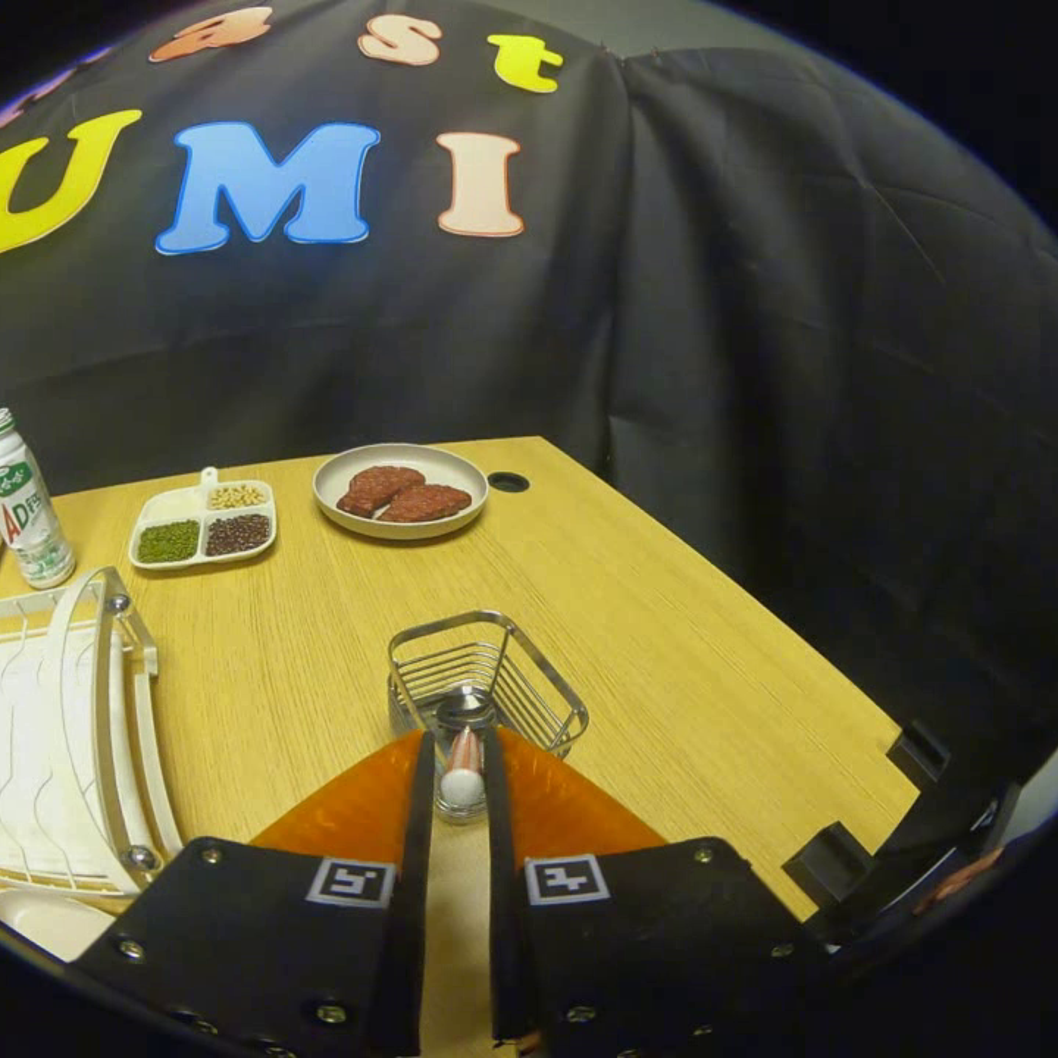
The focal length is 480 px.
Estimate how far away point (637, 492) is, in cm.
98.2
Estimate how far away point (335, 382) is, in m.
0.737
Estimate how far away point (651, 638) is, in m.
0.351
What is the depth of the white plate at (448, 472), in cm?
53.8
